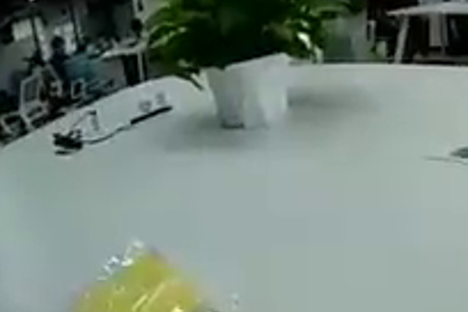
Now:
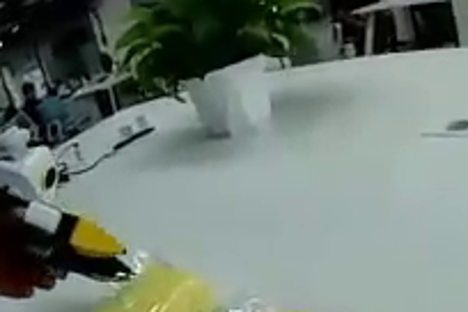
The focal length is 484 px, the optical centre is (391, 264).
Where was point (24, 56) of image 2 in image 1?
[58, 9]
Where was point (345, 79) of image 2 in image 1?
[366, 85]
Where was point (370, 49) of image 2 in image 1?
[401, 52]
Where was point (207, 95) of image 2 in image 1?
[225, 86]
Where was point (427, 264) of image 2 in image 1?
[404, 294]
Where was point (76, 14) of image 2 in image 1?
out of view
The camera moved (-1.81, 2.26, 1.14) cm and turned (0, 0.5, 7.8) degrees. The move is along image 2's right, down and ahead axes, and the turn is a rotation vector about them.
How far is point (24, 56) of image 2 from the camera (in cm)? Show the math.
Same point in image 1: (58, 9)
Lens distortion: too large to triangulate
Depth by eye ≈ 430.9 cm
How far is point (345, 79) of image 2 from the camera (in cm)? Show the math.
Same point in image 1: (366, 85)
Lens distortion: too large to triangulate
Depth by eye ≈ 104.1 cm
